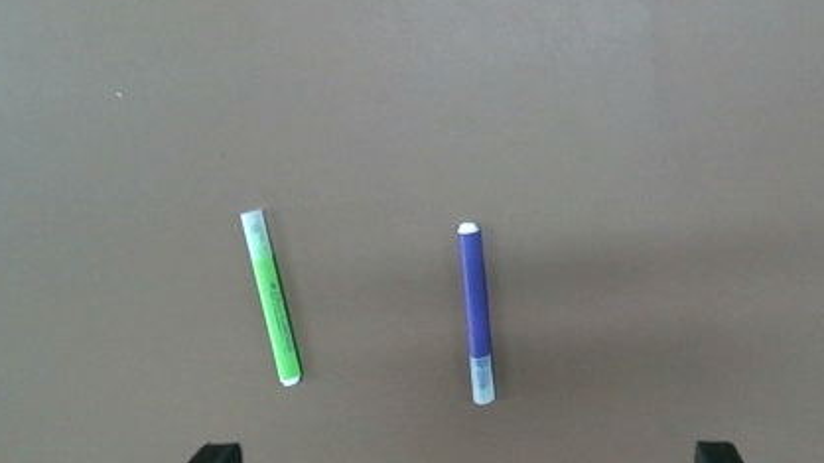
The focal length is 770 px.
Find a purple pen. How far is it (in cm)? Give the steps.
Position in the image: (470, 237)
Endpoints: (468, 223), (485, 403)
Size in pixels = sqrt((485 - 468)**2 + (403 - 223)**2) = 181 px
Actual size ~ 13.5 cm
Depth = focal length * actual size / size in pixels = 770 * 13.5 / 181 = 57.4 cm
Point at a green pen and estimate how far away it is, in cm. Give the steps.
Position in the image: (251, 221)
Endpoints: (250, 211), (293, 383)
Size in pixels = sqrt((293 - 250)**2 + (383 - 211)**2) = 177 px
Actual size ~ 13.1 cm
Depth = focal length * actual size / size in pixels = 770 * 13.1 / 177 = 57.0 cm
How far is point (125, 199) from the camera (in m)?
0.566
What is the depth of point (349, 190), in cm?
55.3
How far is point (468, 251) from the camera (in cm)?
54.5
